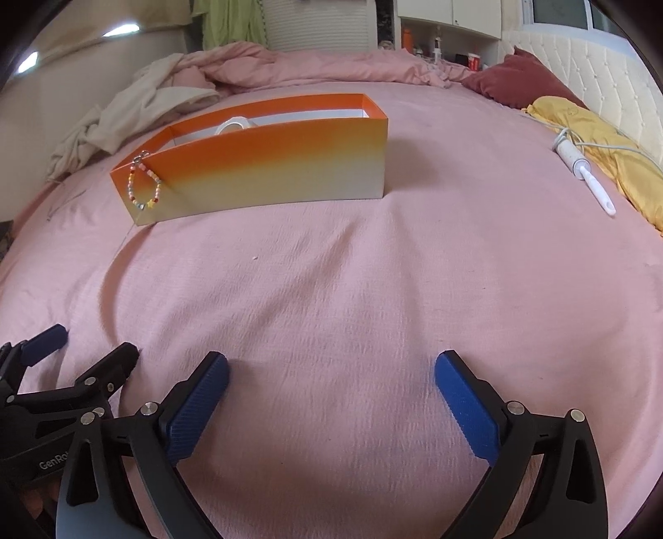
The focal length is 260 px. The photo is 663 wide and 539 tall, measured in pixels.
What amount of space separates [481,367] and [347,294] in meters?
0.073

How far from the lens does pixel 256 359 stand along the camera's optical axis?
0.345ft

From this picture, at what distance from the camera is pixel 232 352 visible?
4.25 inches

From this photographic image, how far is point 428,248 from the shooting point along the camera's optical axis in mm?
141

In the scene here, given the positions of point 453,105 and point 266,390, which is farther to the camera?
point 453,105

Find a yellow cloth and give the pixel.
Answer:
(597, 141)

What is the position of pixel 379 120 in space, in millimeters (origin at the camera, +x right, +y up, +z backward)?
(30, 101, -134)

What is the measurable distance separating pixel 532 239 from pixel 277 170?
18.9 cm

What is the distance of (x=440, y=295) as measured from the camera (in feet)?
0.390

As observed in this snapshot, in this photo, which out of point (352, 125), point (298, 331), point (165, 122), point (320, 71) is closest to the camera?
point (298, 331)

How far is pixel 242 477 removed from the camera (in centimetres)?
7.2

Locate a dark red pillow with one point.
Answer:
[522, 75]

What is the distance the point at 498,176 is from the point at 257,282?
9.46 inches

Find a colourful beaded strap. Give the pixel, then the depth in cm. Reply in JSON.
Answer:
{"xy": [145, 187], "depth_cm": 15.7}

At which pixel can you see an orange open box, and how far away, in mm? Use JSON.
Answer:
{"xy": [265, 174], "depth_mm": 161}

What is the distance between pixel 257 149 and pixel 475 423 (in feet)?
0.598

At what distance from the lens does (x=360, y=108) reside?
223 mm

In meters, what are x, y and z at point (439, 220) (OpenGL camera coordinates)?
(0.072, 0.041, -0.156)

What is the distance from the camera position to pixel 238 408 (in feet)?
0.297

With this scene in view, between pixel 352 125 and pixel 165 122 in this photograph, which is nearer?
pixel 352 125

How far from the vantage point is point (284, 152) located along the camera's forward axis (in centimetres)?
14.9
